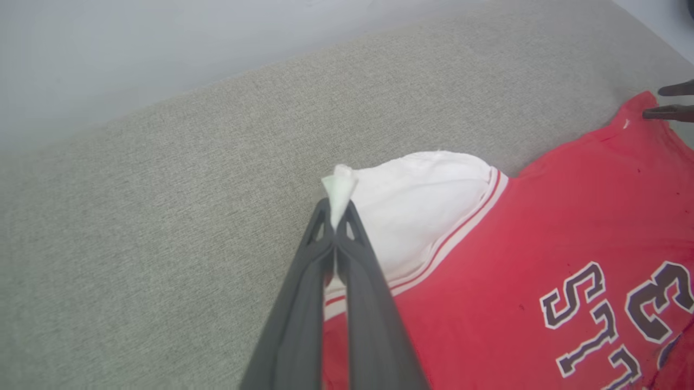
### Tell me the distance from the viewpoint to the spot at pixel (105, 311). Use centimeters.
Around 16.6 centimeters.

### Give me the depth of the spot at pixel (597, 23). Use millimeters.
Around 377 millimeters.

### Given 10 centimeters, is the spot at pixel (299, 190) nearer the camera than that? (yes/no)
No.

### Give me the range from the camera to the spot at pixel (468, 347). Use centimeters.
Around 17.4 centimeters.

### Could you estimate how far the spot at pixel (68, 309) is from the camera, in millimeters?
Around 165 millimeters.

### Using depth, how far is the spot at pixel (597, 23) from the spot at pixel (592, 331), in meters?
Around 0.444 meters.

